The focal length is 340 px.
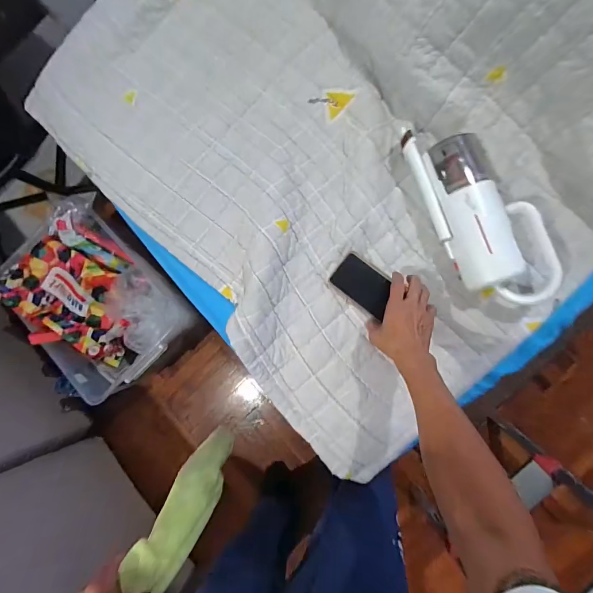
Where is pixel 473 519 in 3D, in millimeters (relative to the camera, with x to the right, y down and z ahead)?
(172, 216, 328)

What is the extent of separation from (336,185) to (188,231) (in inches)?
12.59

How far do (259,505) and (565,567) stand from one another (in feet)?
2.929

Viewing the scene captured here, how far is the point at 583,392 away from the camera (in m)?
1.025

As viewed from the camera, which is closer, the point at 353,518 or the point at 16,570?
the point at 353,518

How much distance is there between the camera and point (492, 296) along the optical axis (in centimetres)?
59.6

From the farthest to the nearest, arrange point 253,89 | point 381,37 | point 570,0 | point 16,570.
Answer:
point 16,570 > point 253,89 > point 381,37 > point 570,0

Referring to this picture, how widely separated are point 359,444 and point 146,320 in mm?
726

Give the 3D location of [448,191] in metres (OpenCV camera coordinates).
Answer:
(0.254, -0.176, 0.555)

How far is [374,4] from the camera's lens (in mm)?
577

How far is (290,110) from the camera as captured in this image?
26.91 inches

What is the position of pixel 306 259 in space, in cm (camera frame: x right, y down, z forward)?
(2.1, -7.3, 66.2)

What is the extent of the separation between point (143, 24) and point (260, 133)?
1.205ft

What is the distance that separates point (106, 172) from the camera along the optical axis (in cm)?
77.0

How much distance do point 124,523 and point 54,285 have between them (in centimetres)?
78.8

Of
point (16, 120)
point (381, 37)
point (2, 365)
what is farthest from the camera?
point (2, 365)

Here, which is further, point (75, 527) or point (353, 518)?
point (75, 527)

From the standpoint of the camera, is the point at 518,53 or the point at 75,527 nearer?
the point at 518,53

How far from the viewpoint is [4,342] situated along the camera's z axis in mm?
1430

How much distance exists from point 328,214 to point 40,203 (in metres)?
1.323

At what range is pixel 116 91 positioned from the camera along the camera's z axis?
2.472ft

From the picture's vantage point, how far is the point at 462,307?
597 mm

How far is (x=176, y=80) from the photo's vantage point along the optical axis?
0.737 m
